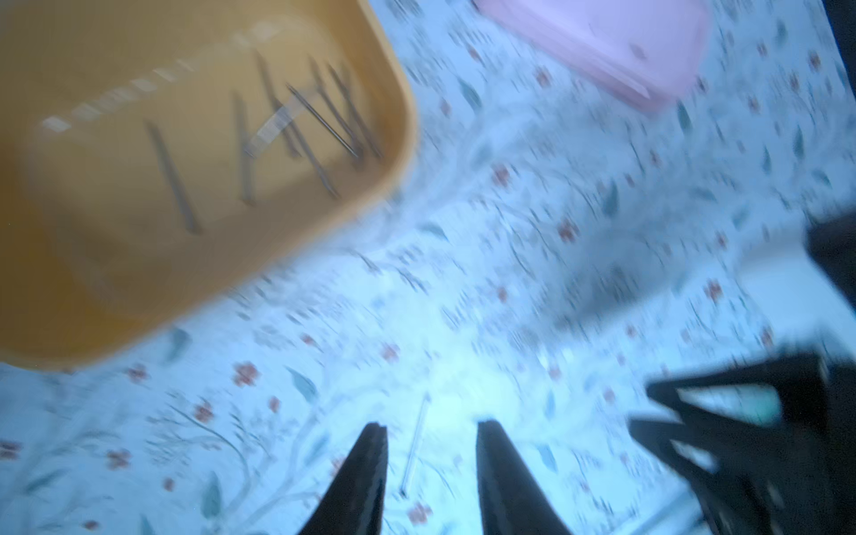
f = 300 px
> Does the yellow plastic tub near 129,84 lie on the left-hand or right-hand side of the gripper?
left
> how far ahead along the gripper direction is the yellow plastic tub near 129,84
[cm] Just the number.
16.6
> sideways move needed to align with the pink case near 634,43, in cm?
right: 16.3
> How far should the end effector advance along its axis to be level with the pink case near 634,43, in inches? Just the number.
8.8
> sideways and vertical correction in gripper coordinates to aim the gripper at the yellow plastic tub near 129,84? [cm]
left: 19.7; up: 10.0
